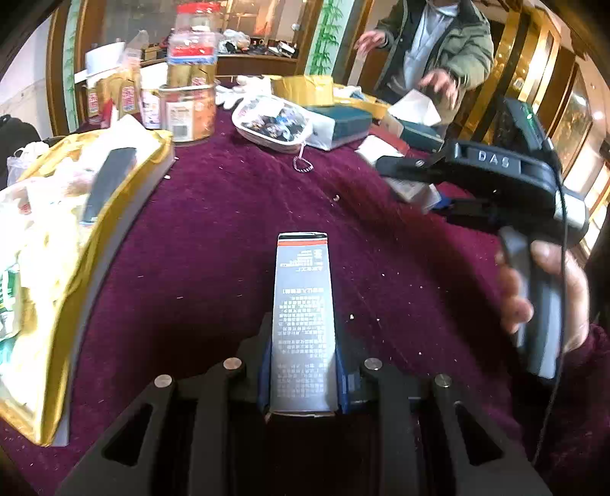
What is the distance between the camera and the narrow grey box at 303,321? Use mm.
98
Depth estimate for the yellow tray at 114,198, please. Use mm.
120
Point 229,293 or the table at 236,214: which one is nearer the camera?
point 229,293
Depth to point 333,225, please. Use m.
0.204
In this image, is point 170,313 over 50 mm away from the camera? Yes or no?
Yes
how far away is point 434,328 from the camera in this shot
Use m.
0.156
